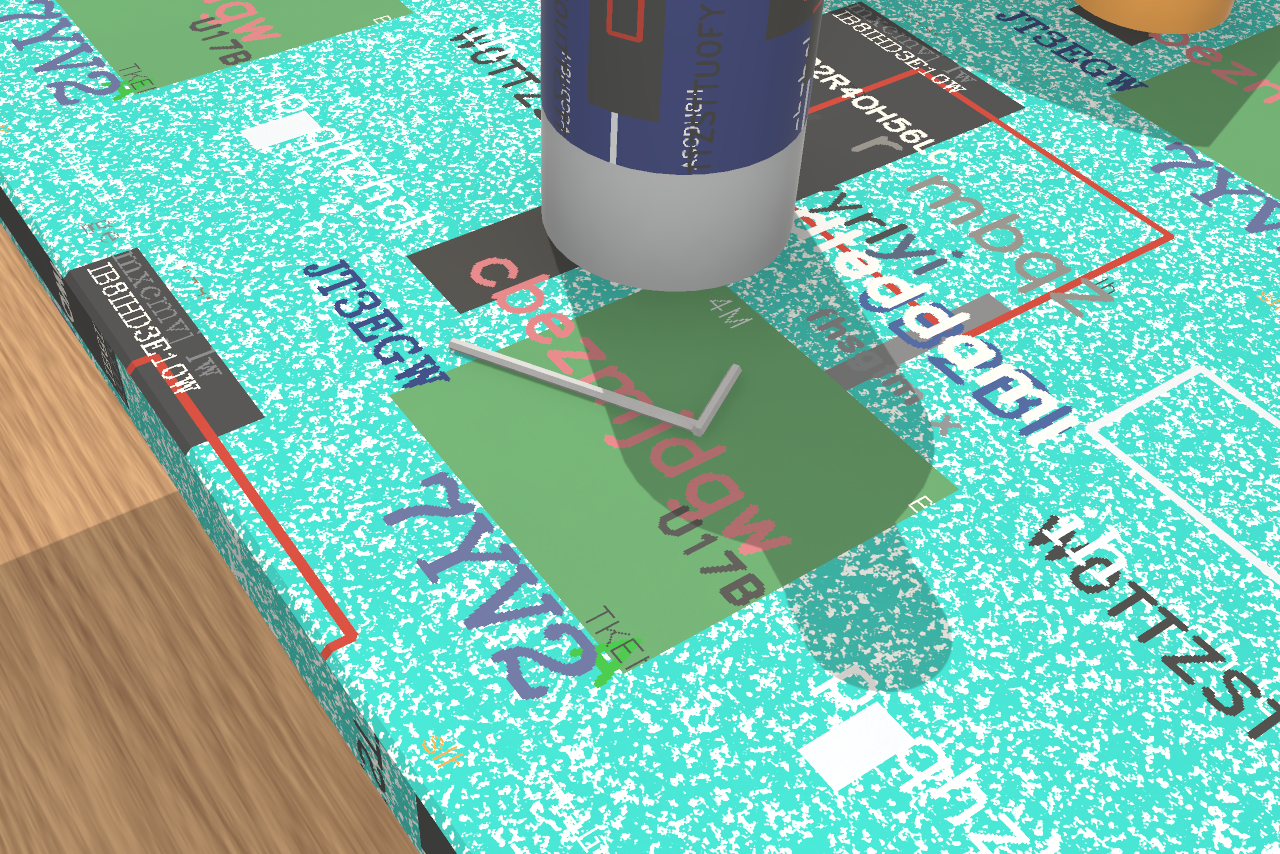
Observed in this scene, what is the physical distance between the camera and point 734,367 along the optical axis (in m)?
0.405

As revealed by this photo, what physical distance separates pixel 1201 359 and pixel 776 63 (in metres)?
0.145

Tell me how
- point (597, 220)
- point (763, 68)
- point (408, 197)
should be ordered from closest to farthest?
point (763, 68) → point (597, 220) → point (408, 197)

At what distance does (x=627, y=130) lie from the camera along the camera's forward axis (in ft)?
1.303

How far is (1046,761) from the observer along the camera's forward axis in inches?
12.74

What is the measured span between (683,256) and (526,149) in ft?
0.276

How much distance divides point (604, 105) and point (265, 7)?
19.8cm

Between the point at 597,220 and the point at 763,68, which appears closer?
the point at 763,68

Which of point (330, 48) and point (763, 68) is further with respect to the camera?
point (330, 48)

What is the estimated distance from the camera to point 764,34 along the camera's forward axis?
0.381 metres

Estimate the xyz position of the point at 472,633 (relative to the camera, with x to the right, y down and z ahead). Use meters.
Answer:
(-0.038, 0.047, 0.342)

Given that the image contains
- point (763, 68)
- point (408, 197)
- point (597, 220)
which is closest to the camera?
point (763, 68)

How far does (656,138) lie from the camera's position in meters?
0.396

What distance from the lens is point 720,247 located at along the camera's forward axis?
42.4 cm

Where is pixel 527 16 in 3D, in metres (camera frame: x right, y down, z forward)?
(-0.040, -0.146, 0.539)

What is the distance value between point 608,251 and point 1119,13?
0.795ft

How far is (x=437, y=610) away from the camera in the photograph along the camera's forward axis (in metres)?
0.346

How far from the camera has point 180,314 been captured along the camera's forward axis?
1.363 ft

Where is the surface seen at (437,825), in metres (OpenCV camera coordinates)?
(-0.041, 0.081, 0.309)

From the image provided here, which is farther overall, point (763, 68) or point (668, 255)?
point (668, 255)

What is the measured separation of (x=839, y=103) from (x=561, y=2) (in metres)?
0.148

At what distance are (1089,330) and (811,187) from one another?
0.098 meters

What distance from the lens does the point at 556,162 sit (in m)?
0.424
